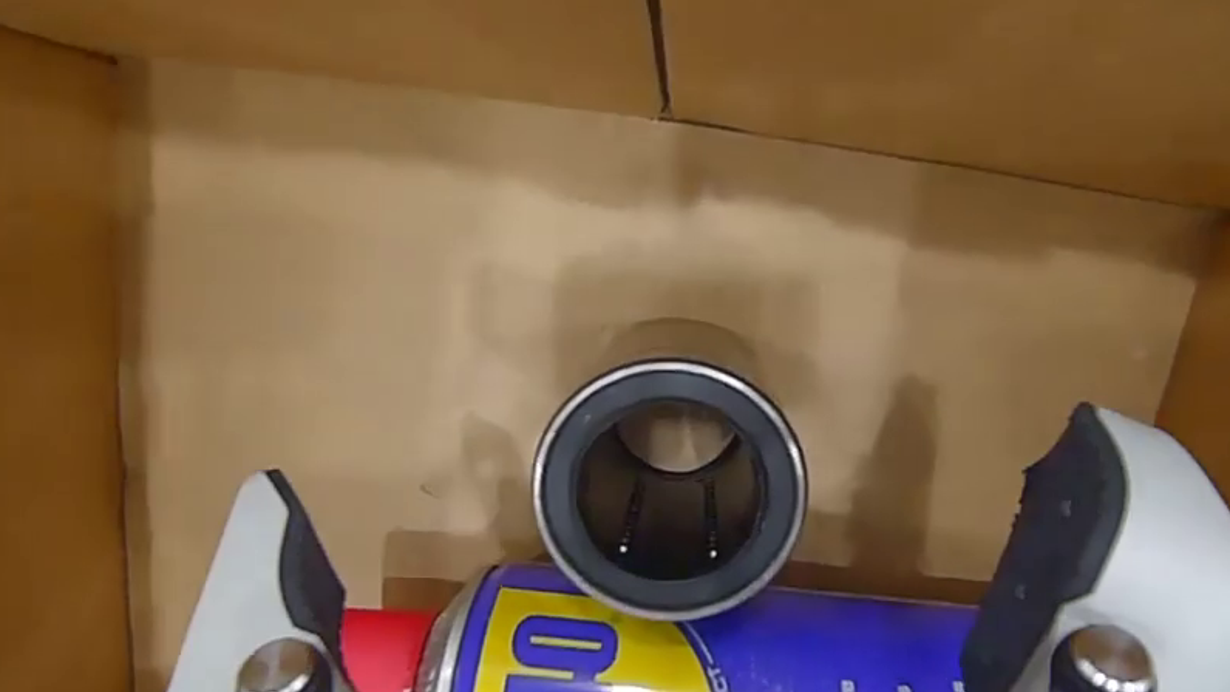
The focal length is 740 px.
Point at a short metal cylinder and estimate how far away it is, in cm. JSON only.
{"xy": [666, 510], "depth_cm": 18.0}
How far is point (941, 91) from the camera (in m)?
0.121
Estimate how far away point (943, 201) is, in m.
0.192
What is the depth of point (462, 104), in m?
0.184
